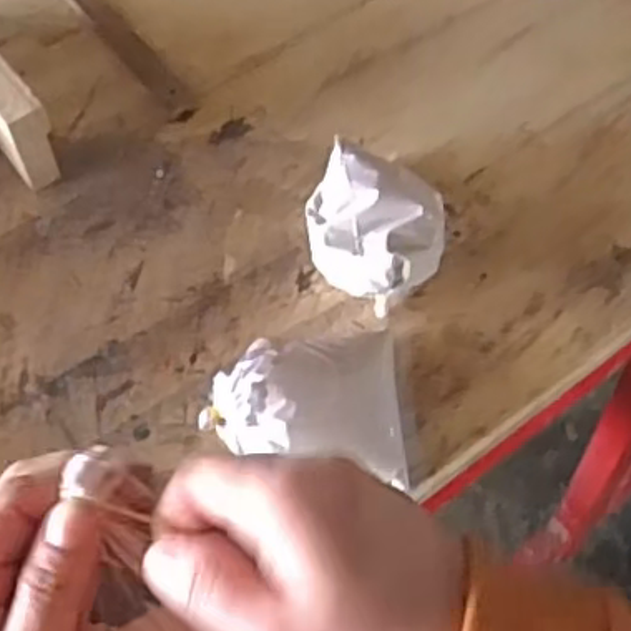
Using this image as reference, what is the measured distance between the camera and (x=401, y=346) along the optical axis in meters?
0.67

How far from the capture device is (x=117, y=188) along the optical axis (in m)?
0.77

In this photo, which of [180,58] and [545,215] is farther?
[180,58]

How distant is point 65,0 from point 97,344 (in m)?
0.38

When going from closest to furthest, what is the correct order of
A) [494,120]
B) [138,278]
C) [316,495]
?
[316,495] → [138,278] → [494,120]

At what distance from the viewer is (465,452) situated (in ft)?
2.07

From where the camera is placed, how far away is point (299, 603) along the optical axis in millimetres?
267

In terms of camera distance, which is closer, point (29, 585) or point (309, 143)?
point (29, 585)

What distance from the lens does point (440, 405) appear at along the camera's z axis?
646mm

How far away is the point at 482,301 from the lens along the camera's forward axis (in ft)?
2.29

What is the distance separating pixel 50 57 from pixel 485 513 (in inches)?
37.50

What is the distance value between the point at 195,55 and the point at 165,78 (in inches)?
1.35

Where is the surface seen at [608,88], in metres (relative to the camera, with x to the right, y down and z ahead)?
(0.252, -0.195, 0.812)

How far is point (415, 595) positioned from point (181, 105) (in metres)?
0.62

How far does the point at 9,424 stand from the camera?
0.65 m

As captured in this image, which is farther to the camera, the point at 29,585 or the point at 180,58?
the point at 180,58

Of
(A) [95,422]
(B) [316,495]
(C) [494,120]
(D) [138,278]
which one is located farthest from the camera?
(C) [494,120]

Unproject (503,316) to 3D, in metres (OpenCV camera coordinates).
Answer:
(0.137, 0.000, 0.693)

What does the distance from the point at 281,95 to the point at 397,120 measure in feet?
0.34

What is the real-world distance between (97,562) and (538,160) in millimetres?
562

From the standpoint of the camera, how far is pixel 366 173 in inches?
27.32

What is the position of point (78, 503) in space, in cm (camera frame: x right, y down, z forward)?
(-7.5, 6.0, 30.9)

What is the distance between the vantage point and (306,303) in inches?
27.53
